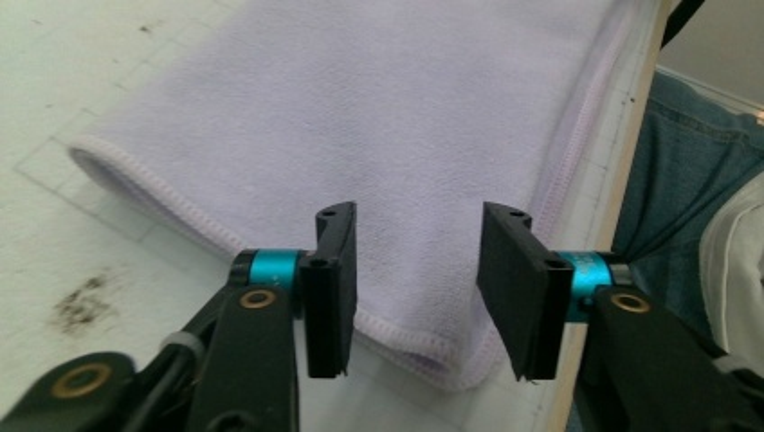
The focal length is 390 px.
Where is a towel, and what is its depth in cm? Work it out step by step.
Location: (388, 105)
Edges: (190, 55), (545, 197)
Size in the image = sqrt((545 - 190)^2 + (197 - 55)^2) = 382 px
True size: about 19.0 cm
Distance = focal length * true size / size in the image = 390 * 19.0 / 382 = 19.4 cm
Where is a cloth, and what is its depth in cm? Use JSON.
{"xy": [734, 234], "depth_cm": 26.2}
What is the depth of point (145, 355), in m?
0.139
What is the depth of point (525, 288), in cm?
7.9
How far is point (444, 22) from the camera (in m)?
0.237
